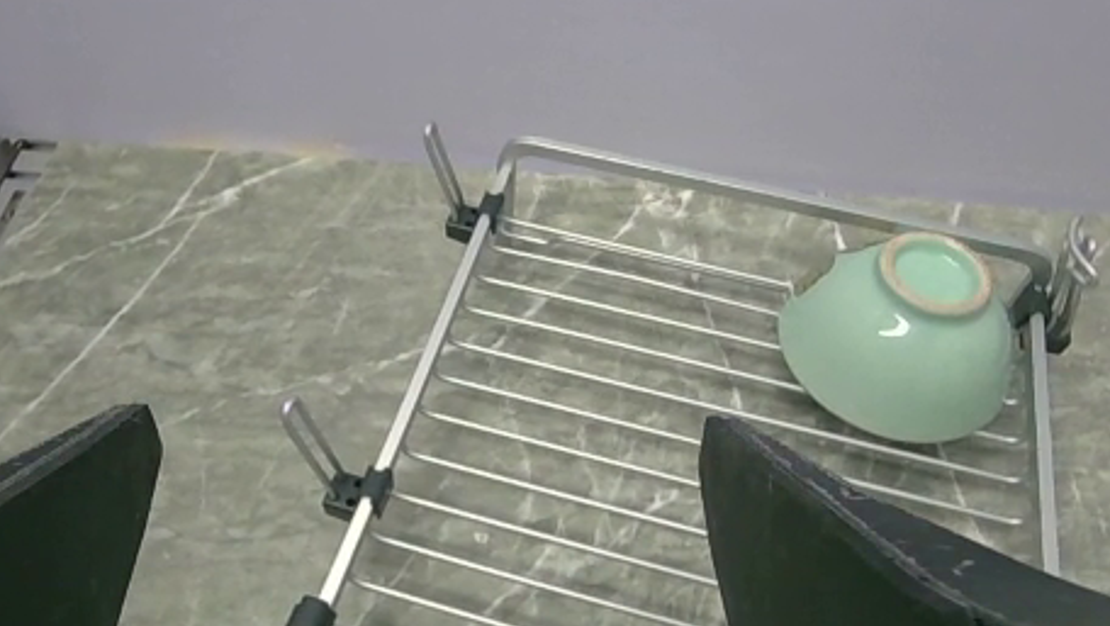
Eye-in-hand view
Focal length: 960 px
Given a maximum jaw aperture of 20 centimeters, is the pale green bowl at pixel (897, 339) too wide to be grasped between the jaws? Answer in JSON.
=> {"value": false}
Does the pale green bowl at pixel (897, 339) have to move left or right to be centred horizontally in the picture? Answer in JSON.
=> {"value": "left"}
